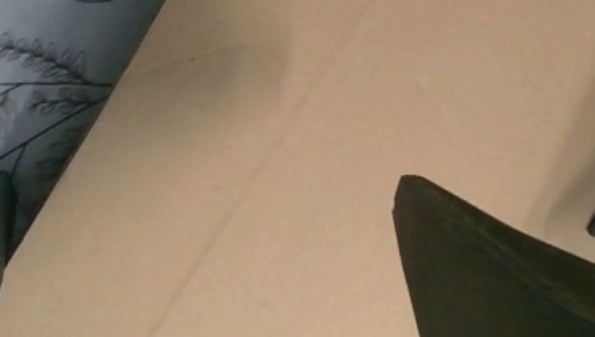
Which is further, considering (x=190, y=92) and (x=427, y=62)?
(x=427, y=62)

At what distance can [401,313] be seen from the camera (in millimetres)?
279

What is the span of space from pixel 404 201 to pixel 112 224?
7.2 centimetres

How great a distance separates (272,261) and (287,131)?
45 millimetres

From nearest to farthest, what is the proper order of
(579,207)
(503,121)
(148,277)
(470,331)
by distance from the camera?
(470,331) < (148,277) < (503,121) < (579,207)

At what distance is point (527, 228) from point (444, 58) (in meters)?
0.121

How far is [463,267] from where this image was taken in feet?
0.372

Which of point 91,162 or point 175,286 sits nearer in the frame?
point 91,162

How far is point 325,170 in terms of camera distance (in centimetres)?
21.1

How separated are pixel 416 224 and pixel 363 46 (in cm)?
7.3

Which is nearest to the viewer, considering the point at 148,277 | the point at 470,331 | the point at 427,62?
the point at 470,331

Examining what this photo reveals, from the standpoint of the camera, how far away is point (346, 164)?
21.5cm

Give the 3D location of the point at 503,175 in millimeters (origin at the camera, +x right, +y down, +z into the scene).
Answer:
(79, 2, 277)

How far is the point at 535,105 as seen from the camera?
0.266 meters

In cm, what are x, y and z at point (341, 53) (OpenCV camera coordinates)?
(1.2, -3.2, 19.1)

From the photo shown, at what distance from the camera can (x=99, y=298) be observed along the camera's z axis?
0.178 metres

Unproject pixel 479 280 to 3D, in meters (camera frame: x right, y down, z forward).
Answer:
(0.027, 0.016, 0.108)

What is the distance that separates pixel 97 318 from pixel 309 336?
8.8 centimetres

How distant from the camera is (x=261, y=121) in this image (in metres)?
0.185

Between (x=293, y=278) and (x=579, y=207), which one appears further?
(x=579, y=207)

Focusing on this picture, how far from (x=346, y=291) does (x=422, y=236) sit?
118 millimetres

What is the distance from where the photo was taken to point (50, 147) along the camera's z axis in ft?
0.490

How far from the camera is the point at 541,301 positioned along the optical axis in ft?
0.292
